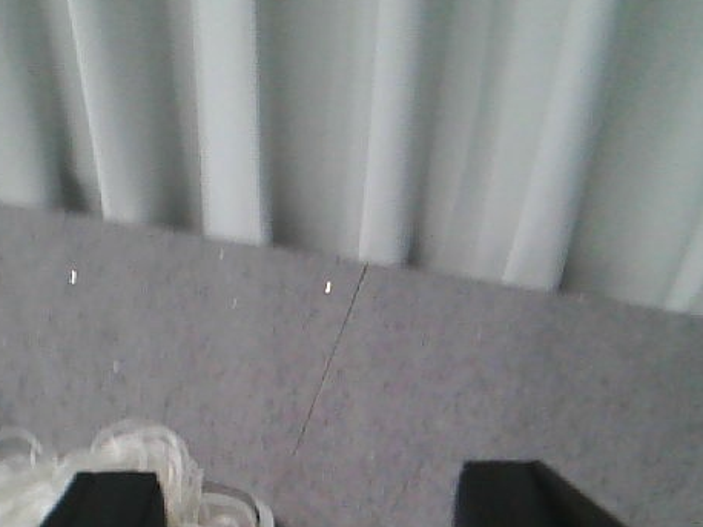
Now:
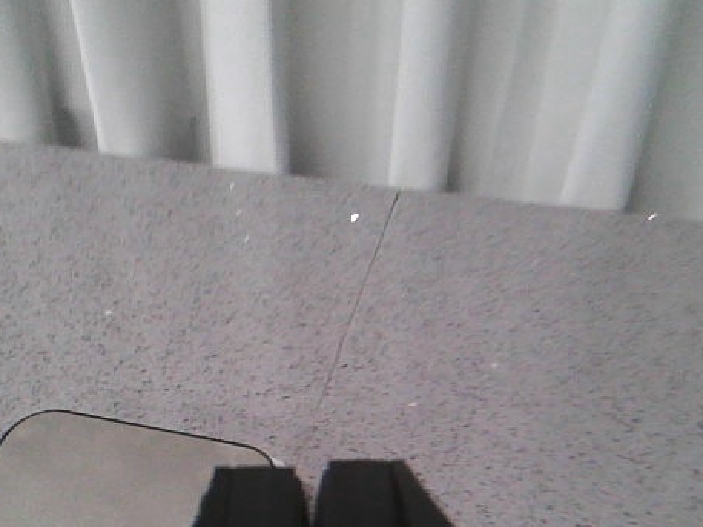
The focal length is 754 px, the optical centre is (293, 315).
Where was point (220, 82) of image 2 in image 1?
[215, 165]
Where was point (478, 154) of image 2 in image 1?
[435, 235]
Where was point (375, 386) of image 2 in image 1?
[341, 439]
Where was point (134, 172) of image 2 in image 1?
[136, 238]
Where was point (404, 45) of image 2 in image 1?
[374, 146]
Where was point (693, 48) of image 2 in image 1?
[613, 161]
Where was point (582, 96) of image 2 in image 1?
[522, 195]
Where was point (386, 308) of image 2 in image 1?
[352, 370]
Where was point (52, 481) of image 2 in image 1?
hidden
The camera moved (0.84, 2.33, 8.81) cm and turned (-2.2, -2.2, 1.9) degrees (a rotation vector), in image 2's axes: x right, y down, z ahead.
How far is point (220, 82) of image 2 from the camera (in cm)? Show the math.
Same point in image 1: (215, 165)
Lens distortion: small
Corrected for the turn = (215, 165) rotated by (2.2, 2.2, -1.9) degrees = (238, 137)
Parallax in y = 137 - 82 = 55 px
Pixels from centre = 137 - 315 = -178 px
Depth = (focal length * move down - pixels from centre * move ahead) / parallax = (754 * 2.33 - (-178) * 8.81) / 55 = (1756.82 - (-1568.18)) / 55 = 3325 / 55 = 60.5 cm
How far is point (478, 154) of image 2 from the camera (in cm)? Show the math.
Same point in image 1: (435, 235)
Lens distortion: small
Corrected for the turn = (435, 235) rotated by (2.2, 2.2, -1.9) degrees = (463, 200)
Parallax in y = 200 - 154 = 46 px
Pixels from centre = 200 - 315 = -115 px
Depth = (focal length * move down - pixels from centre * move ahead) / parallax = (754 * 2.33 - (-115) * 8.81) / 46 = (1756.82 - (-1013.15)) / 46 = 2769.97 / 46 = 60.2 cm
